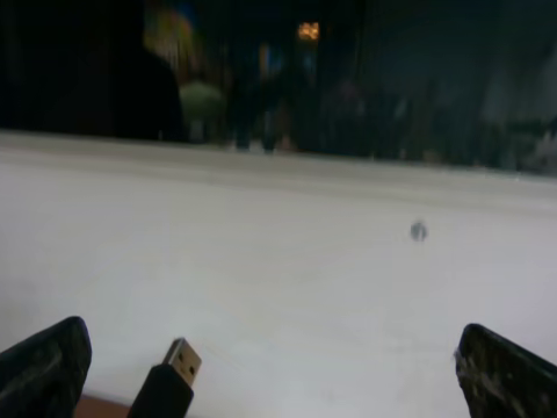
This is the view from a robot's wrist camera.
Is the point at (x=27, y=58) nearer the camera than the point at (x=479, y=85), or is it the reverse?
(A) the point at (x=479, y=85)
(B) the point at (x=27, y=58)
A
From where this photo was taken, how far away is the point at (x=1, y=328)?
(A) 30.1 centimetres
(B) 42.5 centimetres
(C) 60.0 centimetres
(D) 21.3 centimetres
C
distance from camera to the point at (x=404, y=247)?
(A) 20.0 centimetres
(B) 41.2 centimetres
B
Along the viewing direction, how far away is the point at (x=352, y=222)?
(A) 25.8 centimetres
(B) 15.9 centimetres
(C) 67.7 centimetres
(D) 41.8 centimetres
D
